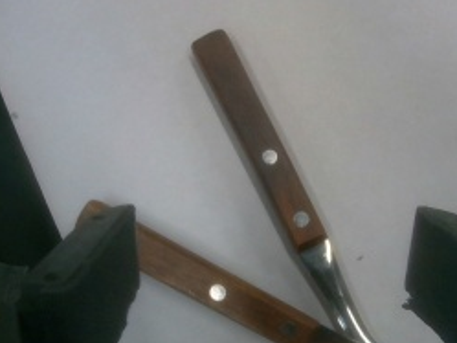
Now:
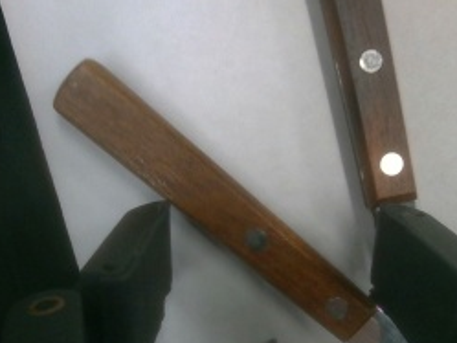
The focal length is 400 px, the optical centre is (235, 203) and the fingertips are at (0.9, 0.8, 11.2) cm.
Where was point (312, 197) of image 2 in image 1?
[259, 256]
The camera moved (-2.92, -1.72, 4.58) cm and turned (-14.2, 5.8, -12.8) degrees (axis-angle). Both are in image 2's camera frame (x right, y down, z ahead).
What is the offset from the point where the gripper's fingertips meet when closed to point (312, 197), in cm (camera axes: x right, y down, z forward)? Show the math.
Same point in image 1: (259, 256)
Lens distortion: small
With the camera's turn undone = (259, 256) rotated by (14.2, -5.8, 12.8) degrees = (217, 157)
Parallax in x = 217 − 312 = -95 px
Pixels from centre = 217 − 235 = -18 px
Depth = (focal length × move right − pixels from centre × move ahead) ÷ parallax = (400 × (-2.92) − (-18) × 4.58) ÷ (-95) = (-1168 − (-82.44)) ÷ (-95) = -1085.56 ÷ (-95) = 11.4 cm
Right of the camera = (x − centre x) × depth ÷ focal length = (312 − 235) × 11.4 ÷ 400 = 2.2 cm
Down from the camera = (y − centre y) × depth ÷ focal length = (197 − 203) × 11.4 ÷ 400 = -0.2 cm
From the fingertips = (right, down, depth) − fingertips = (2.2, -0.2, 11.4) − (0.9, 0.8, 11.2) = (1.3, -1.0, 0.2) cm
Would the fingertips close on that exact spot? maybe
